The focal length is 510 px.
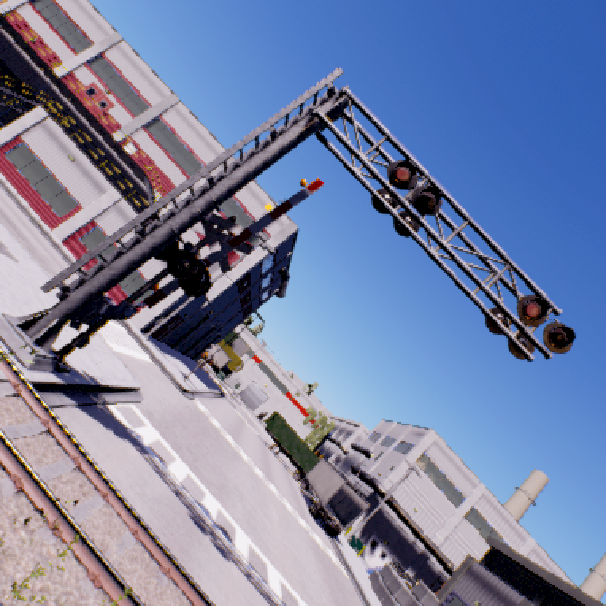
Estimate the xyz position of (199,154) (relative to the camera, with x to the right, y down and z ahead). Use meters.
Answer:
(-9.13, -13.40, 45.35)

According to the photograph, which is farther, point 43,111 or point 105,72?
point 105,72

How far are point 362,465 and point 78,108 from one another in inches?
2151

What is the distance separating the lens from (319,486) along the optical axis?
47.8 metres

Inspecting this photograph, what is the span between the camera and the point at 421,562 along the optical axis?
56290 millimetres

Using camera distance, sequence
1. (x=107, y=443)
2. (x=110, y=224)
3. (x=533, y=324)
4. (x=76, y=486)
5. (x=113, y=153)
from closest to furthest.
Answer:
(x=76, y=486) → (x=533, y=324) → (x=107, y=443) → (x=110, y=224) → (x=113, y=153)

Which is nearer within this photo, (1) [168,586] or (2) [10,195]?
(1) [168,586]

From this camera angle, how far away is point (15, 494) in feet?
21.5

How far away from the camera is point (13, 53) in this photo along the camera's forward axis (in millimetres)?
45498

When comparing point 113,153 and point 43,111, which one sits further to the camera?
point 113,153

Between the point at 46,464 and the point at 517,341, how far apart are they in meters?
9.78

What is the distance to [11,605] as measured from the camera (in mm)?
5249

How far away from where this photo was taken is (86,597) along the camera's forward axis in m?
6.22

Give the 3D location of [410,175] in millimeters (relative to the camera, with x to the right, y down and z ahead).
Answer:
(2436, -2897, 11091)

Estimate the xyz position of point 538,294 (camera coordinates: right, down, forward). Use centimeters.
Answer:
(542, -22, 1126)

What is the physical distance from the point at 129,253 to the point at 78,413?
3.77m

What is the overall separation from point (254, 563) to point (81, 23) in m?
49.6

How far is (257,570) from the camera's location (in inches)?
578

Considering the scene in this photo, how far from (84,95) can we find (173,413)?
35126 mm

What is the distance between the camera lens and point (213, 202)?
11271 mm

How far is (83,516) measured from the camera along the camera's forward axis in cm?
768

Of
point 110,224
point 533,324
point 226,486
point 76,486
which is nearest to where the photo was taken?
point 76,486

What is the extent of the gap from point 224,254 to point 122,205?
26090 mm
